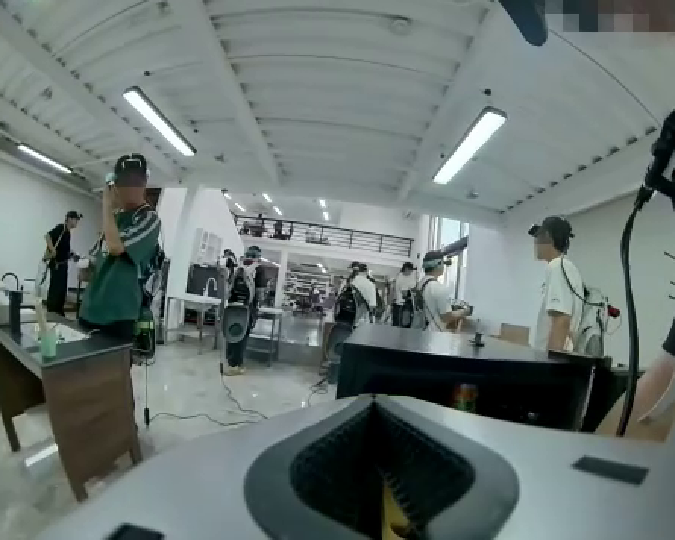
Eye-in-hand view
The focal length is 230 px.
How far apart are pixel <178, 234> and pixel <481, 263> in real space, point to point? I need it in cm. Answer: 508.8
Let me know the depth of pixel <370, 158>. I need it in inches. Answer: 104.8
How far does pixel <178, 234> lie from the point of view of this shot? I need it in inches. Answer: 128.2
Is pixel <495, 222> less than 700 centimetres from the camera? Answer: yes
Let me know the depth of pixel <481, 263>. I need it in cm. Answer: 362.5
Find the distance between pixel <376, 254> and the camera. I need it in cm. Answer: 430.8
